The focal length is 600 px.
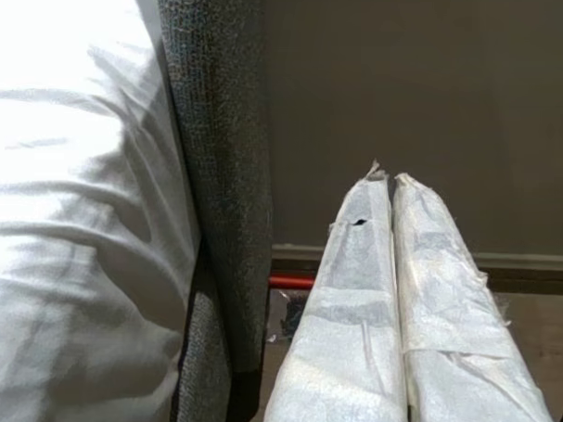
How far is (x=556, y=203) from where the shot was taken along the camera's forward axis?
85.2 cm

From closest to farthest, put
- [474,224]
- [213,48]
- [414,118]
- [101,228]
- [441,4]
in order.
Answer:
[101,228] → [213,48] → [441,4] → [414,118] → [474,224]

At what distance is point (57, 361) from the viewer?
0.29 metres

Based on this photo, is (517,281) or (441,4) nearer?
(441,4)

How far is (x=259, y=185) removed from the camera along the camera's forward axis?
2.283ft

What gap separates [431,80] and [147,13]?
0.41 metres

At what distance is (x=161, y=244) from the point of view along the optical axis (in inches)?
18.06

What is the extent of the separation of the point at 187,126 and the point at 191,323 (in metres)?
0.19

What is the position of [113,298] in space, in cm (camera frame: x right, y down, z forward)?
(-9.7, 5.1, 35.3)

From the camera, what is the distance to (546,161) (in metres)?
0.81

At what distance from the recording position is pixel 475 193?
2.808 ft

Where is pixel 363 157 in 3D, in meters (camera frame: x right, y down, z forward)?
(0.114, -0.075, 0.834)

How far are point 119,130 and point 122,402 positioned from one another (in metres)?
0.17

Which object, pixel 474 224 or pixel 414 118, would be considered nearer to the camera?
pixel 414 118

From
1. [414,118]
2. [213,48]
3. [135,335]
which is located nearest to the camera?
[135,335]

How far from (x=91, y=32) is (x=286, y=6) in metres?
0.33

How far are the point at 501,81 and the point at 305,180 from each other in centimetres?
30.2

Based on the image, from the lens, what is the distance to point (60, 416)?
0.29m

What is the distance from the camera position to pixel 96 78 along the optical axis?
400 millimetres

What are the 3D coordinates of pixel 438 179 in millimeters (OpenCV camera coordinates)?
(223, -45, 843)

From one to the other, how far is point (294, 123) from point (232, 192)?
11.47 inches

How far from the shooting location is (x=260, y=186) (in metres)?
0.70

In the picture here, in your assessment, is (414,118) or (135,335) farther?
(414,118)
